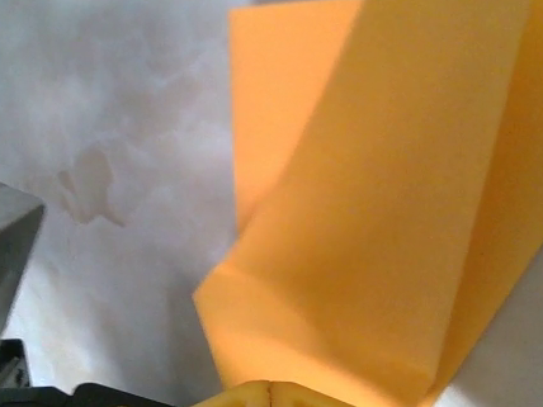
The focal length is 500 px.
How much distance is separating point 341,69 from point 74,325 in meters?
0.168

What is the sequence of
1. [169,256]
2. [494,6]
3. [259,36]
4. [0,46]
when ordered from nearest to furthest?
1. [494,6]
2. [259,36]
3. [169,256]
4. [0,46]

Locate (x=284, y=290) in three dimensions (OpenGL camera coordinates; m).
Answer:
(0.003, -0.020, -0.114)

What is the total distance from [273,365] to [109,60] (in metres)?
0.102

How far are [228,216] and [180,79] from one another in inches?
1.49

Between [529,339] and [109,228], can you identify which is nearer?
[529,339]

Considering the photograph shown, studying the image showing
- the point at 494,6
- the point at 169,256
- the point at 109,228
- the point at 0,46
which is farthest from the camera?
the point at 0,46

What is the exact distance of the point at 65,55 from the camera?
0.557ft

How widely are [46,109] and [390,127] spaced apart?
0.146 meters

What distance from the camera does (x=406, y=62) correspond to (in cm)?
8.6

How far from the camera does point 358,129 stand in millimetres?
94

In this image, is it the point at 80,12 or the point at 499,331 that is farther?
the point at 80,12

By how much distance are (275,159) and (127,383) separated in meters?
0.120

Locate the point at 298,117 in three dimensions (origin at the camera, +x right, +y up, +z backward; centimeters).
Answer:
(0.6, 1.8, -10.6)

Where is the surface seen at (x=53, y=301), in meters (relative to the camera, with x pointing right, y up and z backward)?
(-0.096, -0.043, -0.218)

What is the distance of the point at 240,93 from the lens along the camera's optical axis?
0.384 feet

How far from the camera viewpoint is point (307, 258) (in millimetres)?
108

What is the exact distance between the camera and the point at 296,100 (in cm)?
10.5

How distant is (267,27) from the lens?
0.352 feet

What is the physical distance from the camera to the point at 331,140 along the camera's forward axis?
9.9 centimetres

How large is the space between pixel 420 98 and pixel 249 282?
0.205 ft

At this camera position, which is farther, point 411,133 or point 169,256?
point 169,256

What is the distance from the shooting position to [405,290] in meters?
0.095
